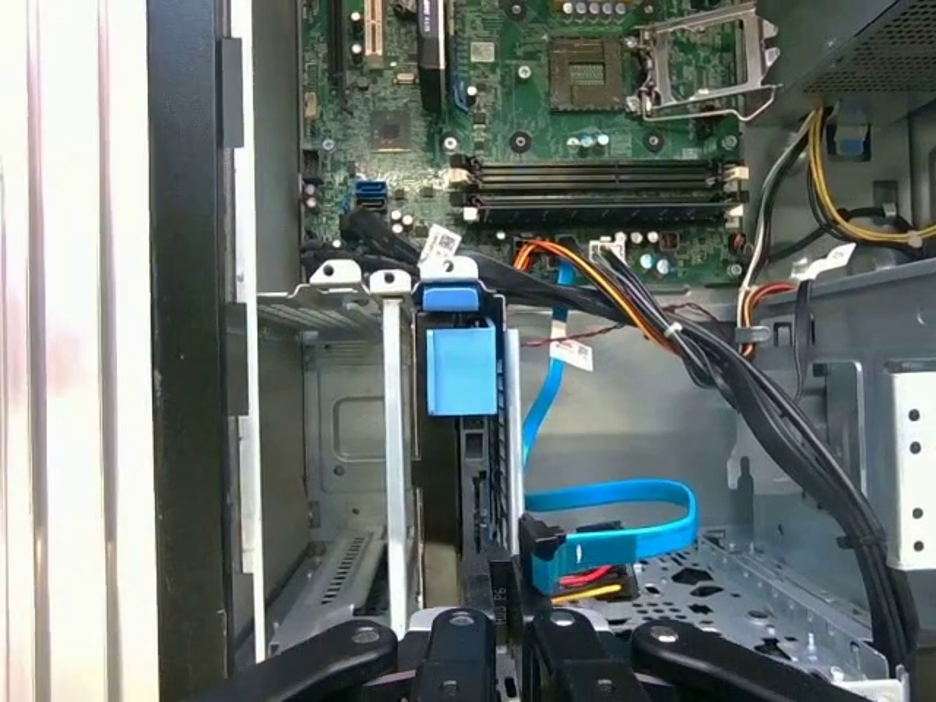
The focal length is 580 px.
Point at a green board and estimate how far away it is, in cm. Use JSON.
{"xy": [502, 50], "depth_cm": 32.1}
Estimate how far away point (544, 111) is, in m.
0.32
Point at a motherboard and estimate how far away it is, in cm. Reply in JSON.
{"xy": [489, 120], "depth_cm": 31.9}
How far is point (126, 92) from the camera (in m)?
0.33
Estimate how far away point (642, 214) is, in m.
0.30
